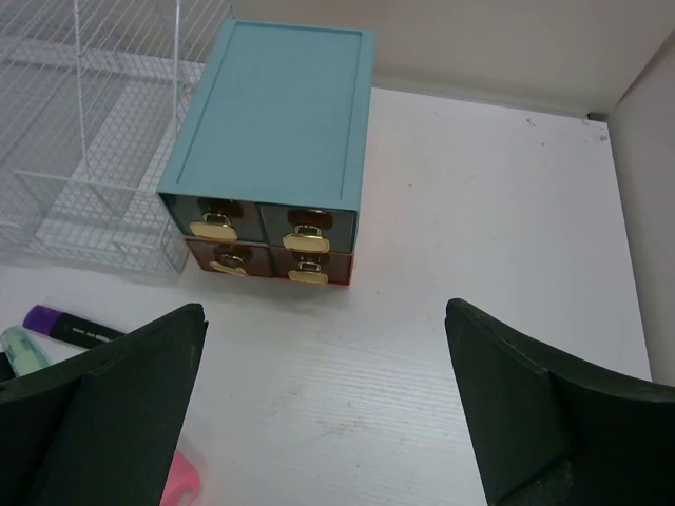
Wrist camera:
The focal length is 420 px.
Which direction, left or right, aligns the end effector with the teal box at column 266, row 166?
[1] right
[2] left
2

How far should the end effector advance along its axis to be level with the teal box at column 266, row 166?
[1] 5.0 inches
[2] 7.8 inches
2

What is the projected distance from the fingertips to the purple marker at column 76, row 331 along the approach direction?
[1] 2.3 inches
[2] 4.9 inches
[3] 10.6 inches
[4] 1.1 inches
2

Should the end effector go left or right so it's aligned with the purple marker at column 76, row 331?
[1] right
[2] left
2

